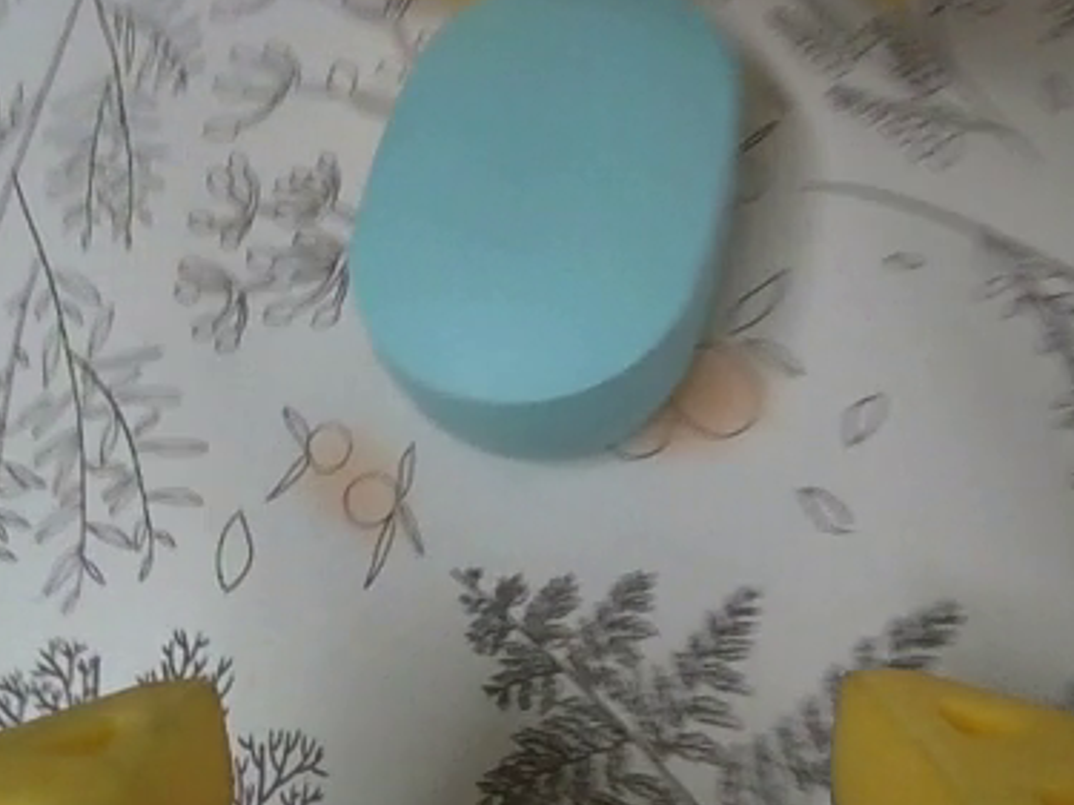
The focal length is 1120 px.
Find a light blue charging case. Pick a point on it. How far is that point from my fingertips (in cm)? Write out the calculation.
Where the fingertips would meet: pixel (532, 728), depth ≈ 9.3 cm
Light blue charging case: pixel (539, 244), depth ≈ 12.1 cm
Ahead = object depth - fingertip depth = 12.1 - 9.3 = 2.8 cm
Right of the fingertips ≈ 0.1 cm
Down from the fingertips ≈ -4.2 cm
Total distance = sqrt(ahead^2 + right^2 + down^2) = sqrt(2.8^2 + 0.1^2 + (-4.2)^2) = 5.0 cm
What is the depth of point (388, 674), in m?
0.126
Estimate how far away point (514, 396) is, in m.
0.113
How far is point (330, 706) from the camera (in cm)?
12.5
